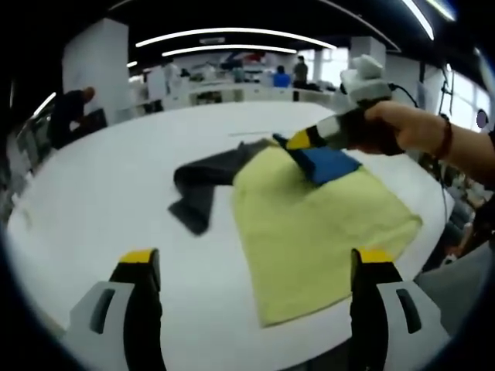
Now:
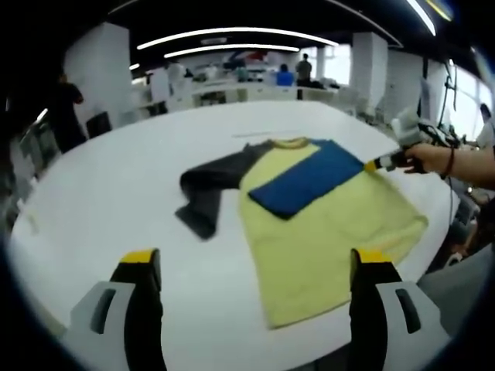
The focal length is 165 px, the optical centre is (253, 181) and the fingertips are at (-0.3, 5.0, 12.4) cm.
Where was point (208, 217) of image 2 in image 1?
[201, 212]
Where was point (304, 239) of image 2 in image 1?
[298, 235]
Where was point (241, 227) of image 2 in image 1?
[234, 223]
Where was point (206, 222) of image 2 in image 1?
[199, 217]
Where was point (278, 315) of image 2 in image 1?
[272, 313]
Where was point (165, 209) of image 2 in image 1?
[159, 205]
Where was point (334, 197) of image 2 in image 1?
[328, 195]
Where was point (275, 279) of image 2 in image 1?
[269, 276]
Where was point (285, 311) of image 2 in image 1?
[279, 309]
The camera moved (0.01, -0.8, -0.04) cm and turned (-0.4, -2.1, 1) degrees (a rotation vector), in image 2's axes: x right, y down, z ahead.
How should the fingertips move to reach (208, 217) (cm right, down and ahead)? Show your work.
Same point in image 1: (201, 212)
Lens distortion: small
Corrected for the turn = (201, 212) rotated by (0.4, 2.1, -1) degrees = (208, 211)
Parallax in y = 211 - 217 = -6 px, too small to triangulate
Estimated depth ≈ 25.3 cm
Right of the camera ≈ -7.3 cm
Down from the camera ≈ 5.8 cm
Offset = (right, down, depth) - fingertips = (-7.3, 5.8, 25.3) - (-0.3, 5.0, 12.4) = (-7.0, 0.8, 12.9) cm
Would closing now pinch that exact spot? no
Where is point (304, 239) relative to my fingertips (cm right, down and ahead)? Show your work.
Same point in image 1: (298, 235)
Lens distortion: small
Corrected for the turn = (298, 235) rotated by (0.4, 2.1, -1) degrees = (305, 233)
Parallax in y = 233 - 239 = -6 px, too small to triangulate
Estimated depth ≈ 22.2 cm
Right of the camera ≈ 7.4 cm
Down from the camera ≈ 8.4 cm
Offset = (right, down, depth) - fingertips = (7.4, 8.4, 22.2) - (-0.3, 5.0, 12.4) = (7.7, 3.4, 9.8) cm
Would closing now pinch that exact spot? no
